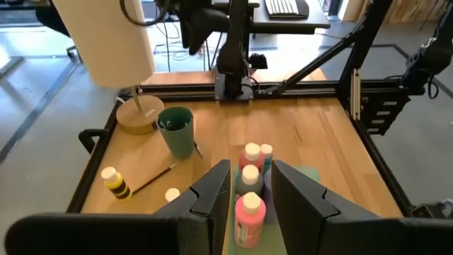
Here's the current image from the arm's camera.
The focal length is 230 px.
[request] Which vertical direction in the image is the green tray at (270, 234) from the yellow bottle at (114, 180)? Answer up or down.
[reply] down
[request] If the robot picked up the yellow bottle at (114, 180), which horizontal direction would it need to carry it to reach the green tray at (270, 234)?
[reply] right
